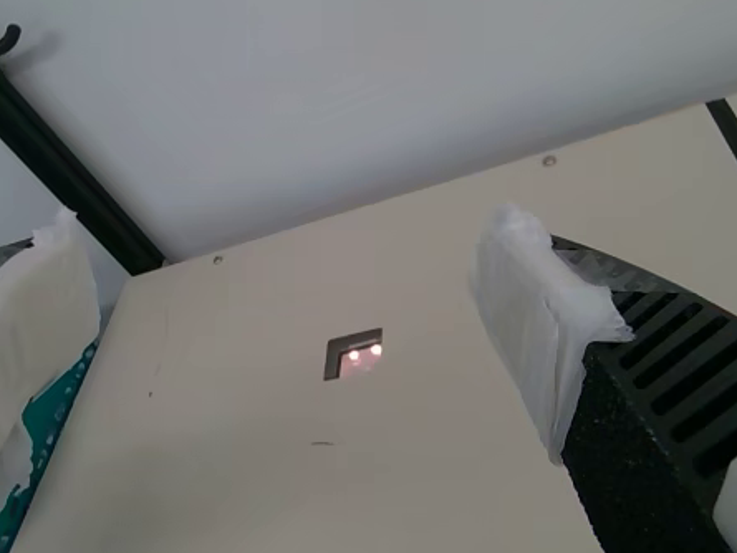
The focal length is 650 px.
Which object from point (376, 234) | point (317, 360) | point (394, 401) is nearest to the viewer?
point (394, 401)

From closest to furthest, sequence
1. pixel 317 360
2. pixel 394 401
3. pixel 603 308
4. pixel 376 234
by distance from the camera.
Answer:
pixel 603 308
pixel 394 401
pixel 317 360
pixel 376 234

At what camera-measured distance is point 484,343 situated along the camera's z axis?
23.95 inches

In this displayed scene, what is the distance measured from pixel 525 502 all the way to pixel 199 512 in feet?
1.009

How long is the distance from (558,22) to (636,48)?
9.1 cm

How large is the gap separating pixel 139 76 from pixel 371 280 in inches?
14.56

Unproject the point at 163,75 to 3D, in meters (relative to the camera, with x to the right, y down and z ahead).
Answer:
(-0.245, -0.240, 0.750)

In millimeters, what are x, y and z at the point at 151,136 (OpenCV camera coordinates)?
(-280, -181, 815)

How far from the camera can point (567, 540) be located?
0.470 metres

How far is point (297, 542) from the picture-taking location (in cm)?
55.4

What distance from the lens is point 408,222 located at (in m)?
0.759

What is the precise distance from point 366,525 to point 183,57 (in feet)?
1.778

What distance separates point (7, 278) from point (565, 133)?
75.9cm

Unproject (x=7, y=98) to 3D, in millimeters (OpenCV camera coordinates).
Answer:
(-441, -217, 754)

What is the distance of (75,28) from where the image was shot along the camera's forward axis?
0.711 m

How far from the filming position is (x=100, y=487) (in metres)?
0.692

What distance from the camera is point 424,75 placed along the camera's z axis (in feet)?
2.408

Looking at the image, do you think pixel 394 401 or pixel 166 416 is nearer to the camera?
pixel 394 401

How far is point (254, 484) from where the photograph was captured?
611 mm

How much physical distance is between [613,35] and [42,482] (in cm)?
80.7

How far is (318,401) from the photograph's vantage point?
64.5cm

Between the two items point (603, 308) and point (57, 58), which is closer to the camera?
point (603, 308)

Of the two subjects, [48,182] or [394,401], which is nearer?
[394,401]
